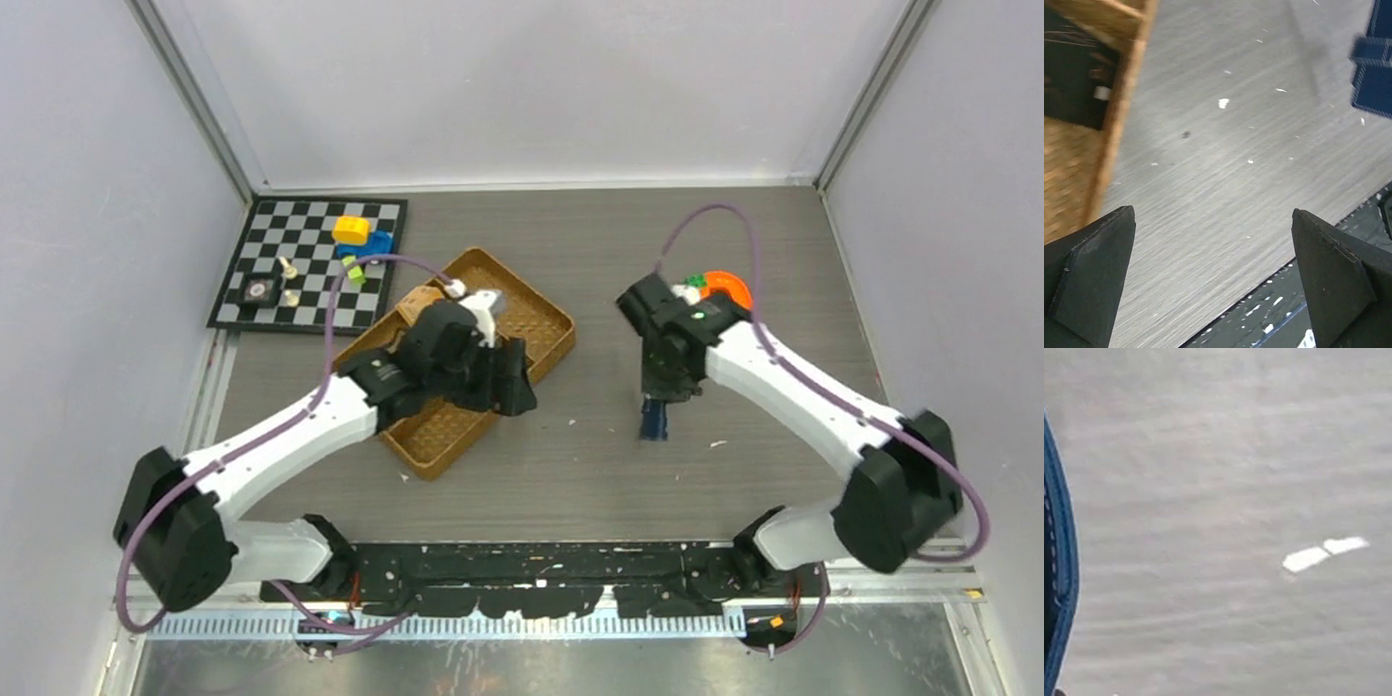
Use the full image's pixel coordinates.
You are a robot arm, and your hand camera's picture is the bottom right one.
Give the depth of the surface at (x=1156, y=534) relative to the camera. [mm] roughly 256 mm
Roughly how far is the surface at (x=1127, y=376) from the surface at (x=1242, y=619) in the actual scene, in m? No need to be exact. roughly 0.10 m
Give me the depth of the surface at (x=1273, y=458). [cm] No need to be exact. roughly 26 cm
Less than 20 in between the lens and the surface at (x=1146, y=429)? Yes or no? yes
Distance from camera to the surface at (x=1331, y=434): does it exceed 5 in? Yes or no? yes
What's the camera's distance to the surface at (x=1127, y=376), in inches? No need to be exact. roughly 9 in
